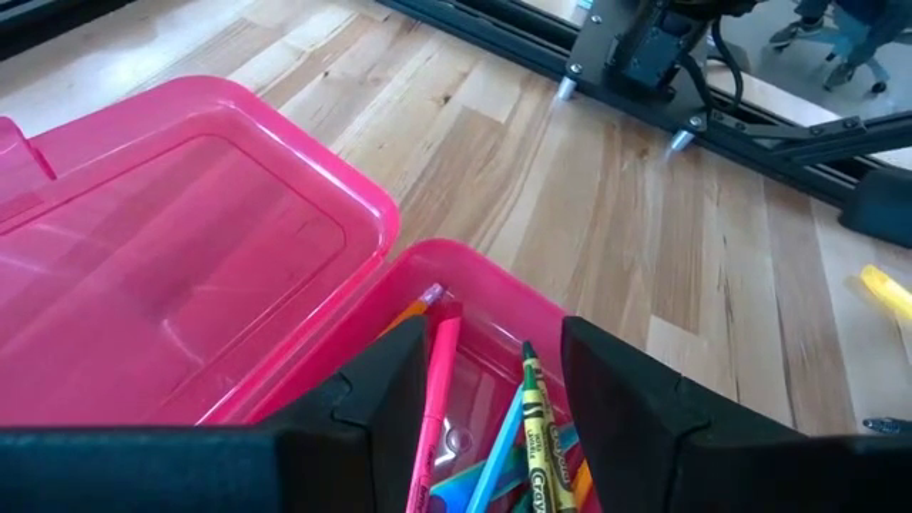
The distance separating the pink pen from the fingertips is 11.9 centimetres.
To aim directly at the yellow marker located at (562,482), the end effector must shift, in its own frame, down.
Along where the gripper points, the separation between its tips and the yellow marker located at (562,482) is 5.3 centimetres.
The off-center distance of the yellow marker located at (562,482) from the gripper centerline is 3.3 centimetres to the right.
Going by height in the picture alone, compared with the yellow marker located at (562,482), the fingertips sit higher.
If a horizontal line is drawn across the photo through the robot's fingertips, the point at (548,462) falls below it.
